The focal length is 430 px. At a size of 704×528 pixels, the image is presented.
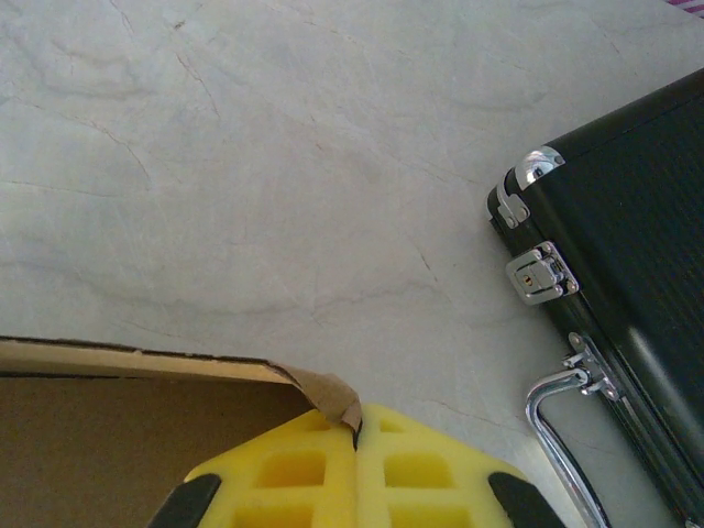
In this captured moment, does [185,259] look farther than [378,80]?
No

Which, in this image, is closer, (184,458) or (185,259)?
(184,458)

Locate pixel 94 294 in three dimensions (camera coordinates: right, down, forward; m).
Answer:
(-0.132, 0.015, 0.223)

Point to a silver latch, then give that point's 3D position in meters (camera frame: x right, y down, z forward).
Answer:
(536, 276), at (0.091, 0.005, 0.206)

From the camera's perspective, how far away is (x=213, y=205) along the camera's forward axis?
0.789 ft

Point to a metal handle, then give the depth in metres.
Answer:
(536, 409), 0.216 metres

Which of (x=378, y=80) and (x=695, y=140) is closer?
(x=695, y=140)

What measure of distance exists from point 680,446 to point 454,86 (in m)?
0.222

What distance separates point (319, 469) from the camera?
7.1cm

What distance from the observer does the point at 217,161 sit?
0.247 meters

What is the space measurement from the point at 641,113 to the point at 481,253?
0.323ft

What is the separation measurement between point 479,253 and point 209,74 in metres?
0.193

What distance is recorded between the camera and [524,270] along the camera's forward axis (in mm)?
213

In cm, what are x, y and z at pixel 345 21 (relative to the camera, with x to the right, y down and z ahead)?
(-0.1, -15.8, 27.8)

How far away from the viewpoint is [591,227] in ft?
0.598

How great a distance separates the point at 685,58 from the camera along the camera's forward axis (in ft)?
0.953

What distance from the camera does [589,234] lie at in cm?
18.2

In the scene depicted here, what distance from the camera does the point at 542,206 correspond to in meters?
0.192

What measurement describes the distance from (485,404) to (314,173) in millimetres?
157
